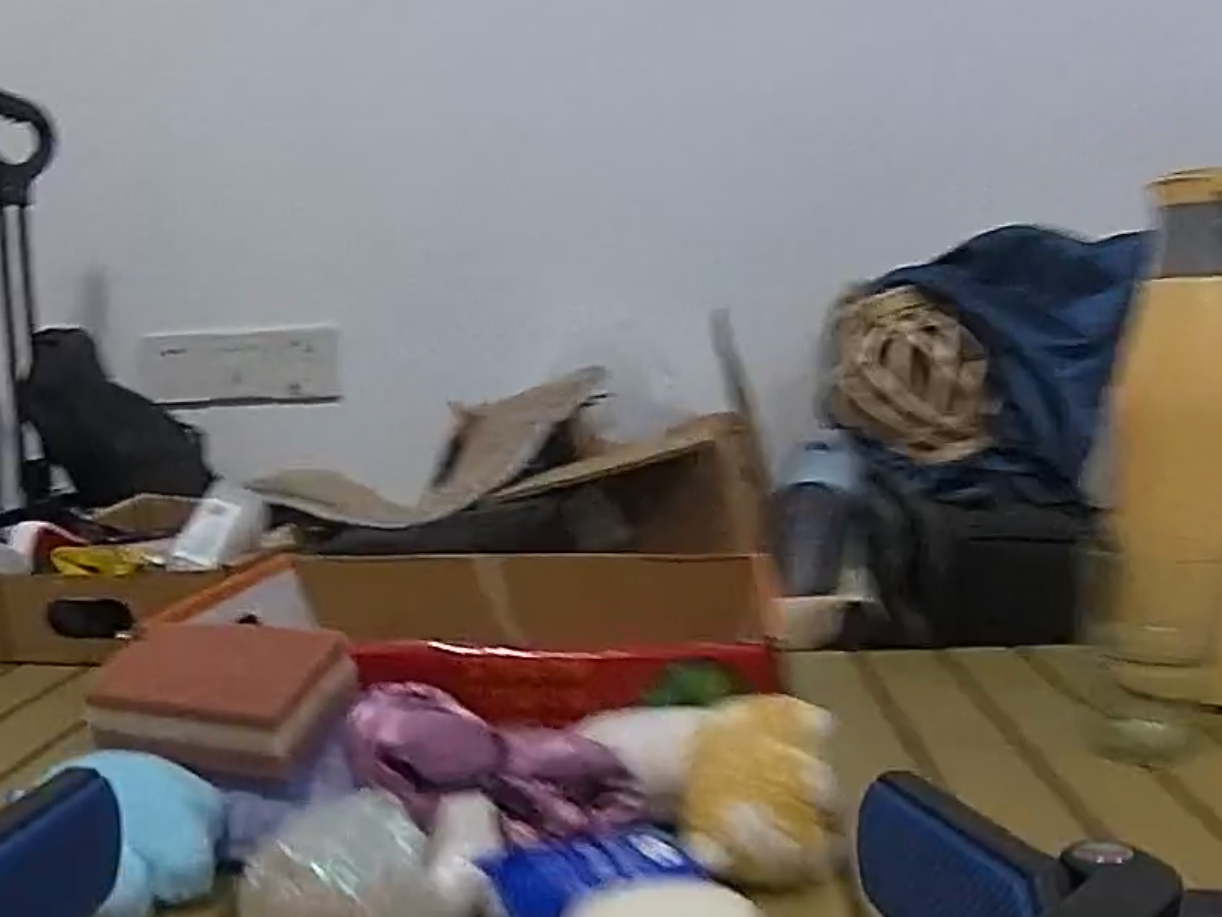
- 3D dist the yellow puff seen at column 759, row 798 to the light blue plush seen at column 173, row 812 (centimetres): 23
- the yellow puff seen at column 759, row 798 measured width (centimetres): 6
